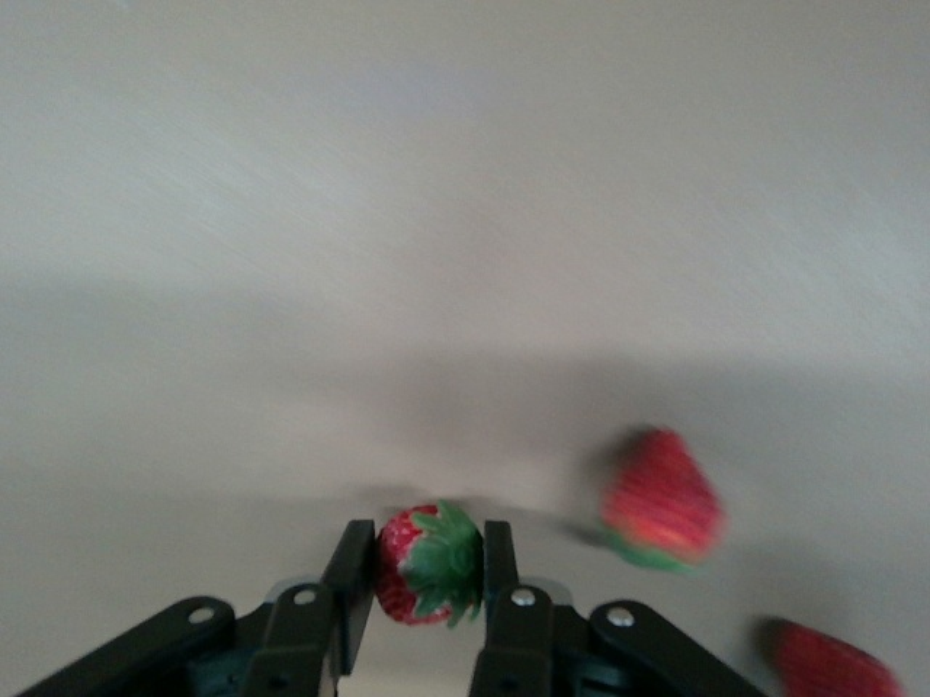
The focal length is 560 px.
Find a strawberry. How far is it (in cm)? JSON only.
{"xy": [427, 584], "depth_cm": 13.9}
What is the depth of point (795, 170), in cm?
16.1
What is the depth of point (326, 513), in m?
0.174
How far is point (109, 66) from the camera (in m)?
0.159
